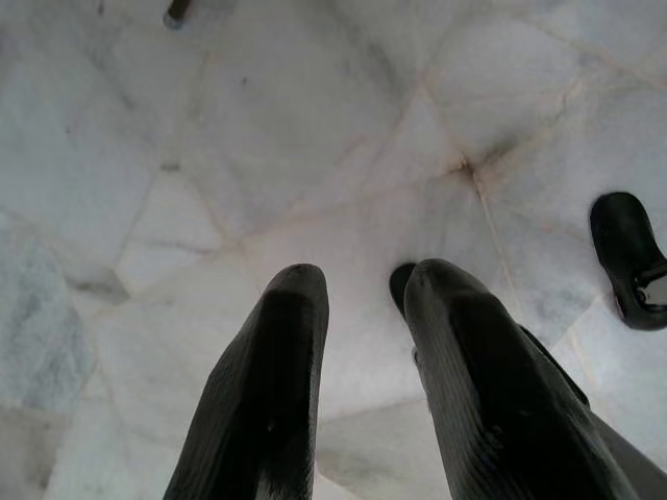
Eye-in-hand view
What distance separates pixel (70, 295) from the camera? Approximately 762 millimetres
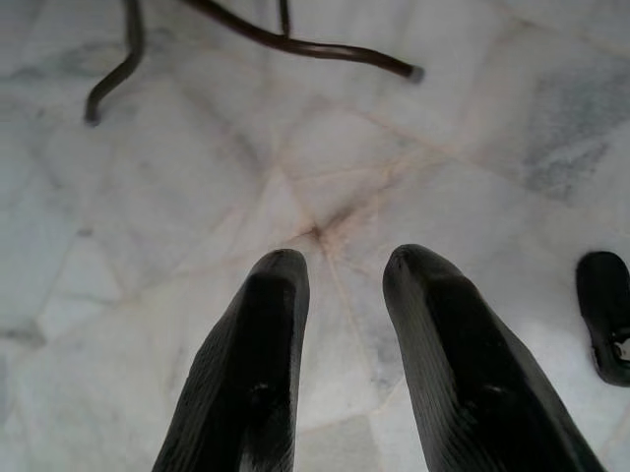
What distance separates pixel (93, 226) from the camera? Approximately 845 millimetres
